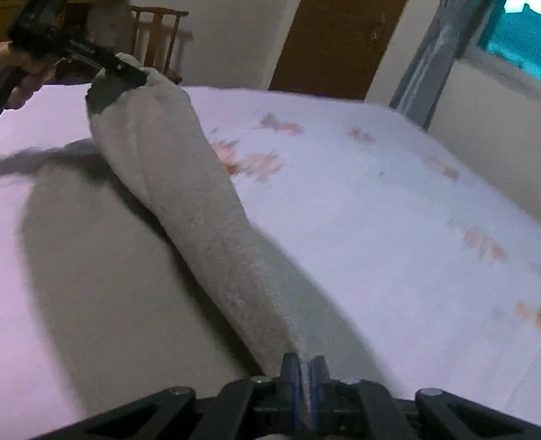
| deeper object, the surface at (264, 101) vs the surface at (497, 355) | The surface at (264, 101) |
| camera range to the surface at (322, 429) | 8.7 cm |
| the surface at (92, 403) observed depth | 21.6 cm |
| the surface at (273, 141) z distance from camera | 75.6 cm |
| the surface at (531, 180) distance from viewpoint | 140.6 cm |
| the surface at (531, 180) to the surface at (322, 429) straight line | 176.8 cm |
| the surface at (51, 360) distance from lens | 24.1 cm |
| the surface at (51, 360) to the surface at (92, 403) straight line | 5.6 cm |
